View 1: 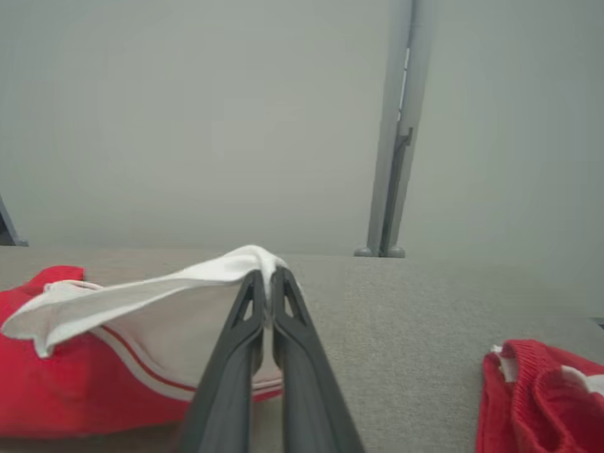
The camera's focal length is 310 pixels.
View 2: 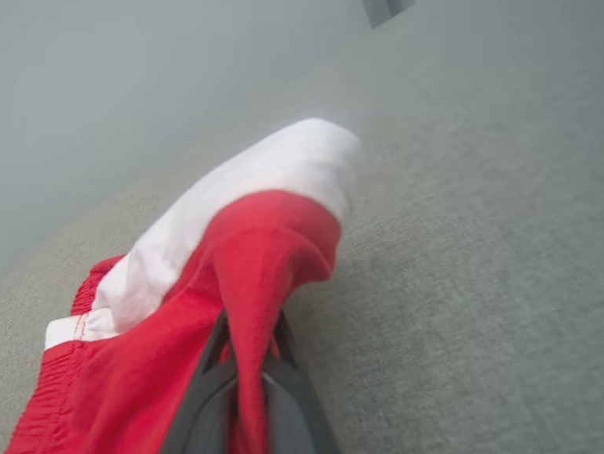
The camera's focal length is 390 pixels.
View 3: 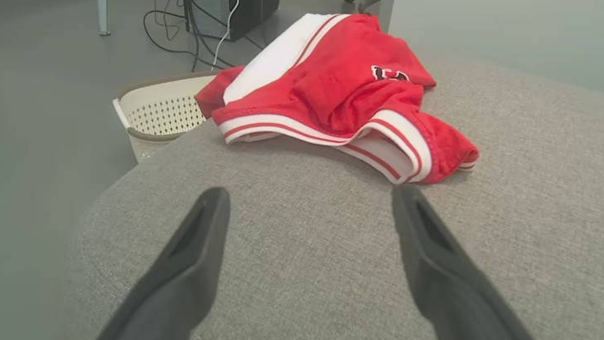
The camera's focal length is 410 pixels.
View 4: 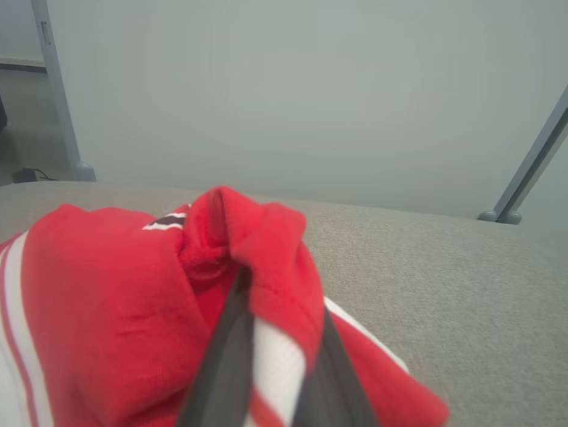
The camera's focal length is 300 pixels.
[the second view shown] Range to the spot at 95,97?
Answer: 0.566 m
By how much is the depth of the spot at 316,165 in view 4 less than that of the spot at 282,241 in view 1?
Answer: 0.122 m
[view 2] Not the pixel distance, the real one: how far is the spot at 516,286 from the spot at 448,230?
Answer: 0.035 m
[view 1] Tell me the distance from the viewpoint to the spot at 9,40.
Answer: 0.532 m
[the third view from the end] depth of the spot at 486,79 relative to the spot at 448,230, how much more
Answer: 0.060 m
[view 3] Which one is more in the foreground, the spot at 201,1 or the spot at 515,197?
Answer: the spot at 515,197
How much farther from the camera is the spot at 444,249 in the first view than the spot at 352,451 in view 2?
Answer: 0.622 m
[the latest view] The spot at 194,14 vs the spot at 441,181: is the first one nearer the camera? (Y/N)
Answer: Y
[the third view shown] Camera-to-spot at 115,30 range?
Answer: 1.524 m
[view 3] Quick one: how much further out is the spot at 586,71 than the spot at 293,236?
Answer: 0.394 m
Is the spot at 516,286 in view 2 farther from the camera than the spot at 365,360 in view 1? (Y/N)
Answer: N
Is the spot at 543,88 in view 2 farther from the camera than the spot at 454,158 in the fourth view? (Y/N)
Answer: N
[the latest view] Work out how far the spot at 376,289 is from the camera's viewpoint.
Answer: 0.245 m
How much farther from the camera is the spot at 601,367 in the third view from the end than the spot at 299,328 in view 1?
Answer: 0.041 m
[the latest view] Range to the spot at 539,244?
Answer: 0.355 m
